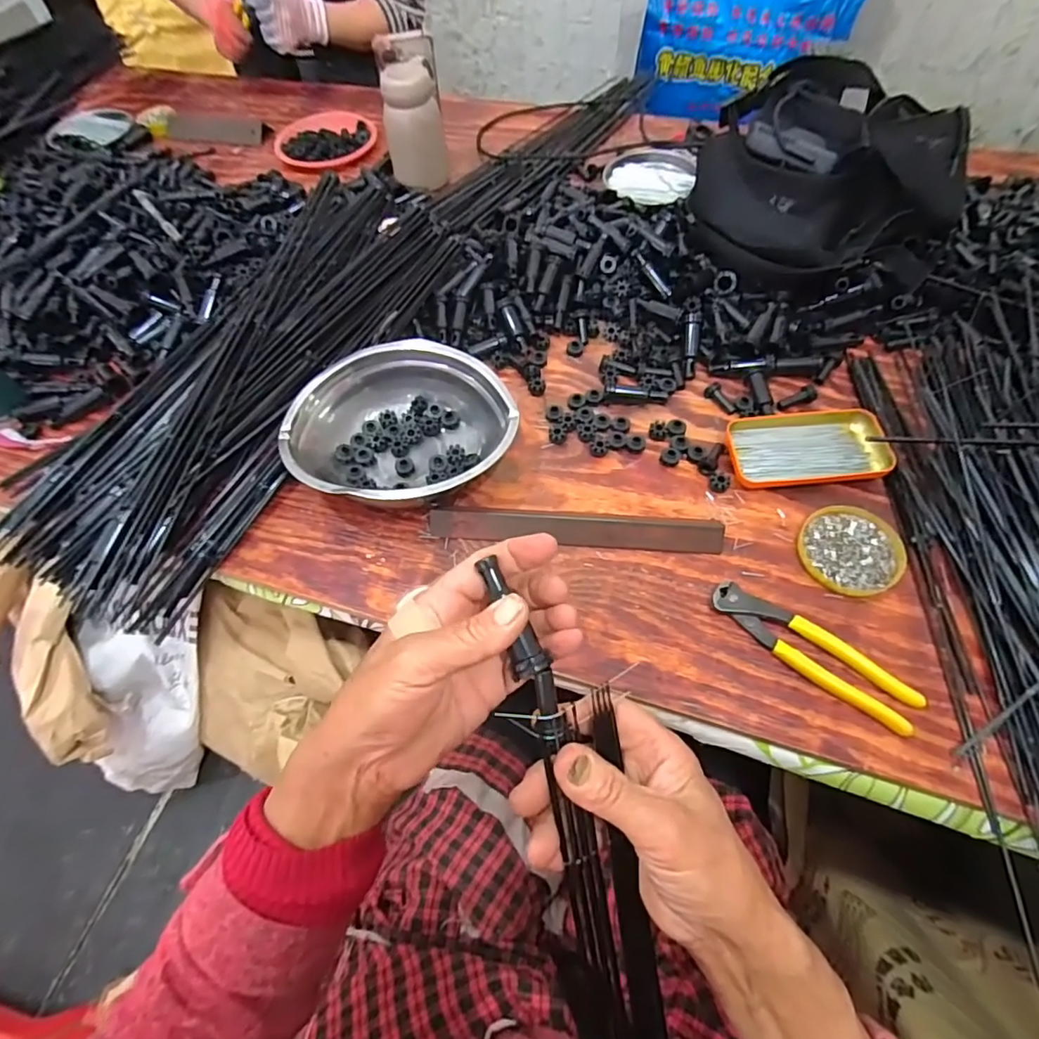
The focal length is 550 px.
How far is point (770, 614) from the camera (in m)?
0.430
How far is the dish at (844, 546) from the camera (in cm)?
48.1
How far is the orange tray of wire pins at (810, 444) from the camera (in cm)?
52.8
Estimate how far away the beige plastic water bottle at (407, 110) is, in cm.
75.5
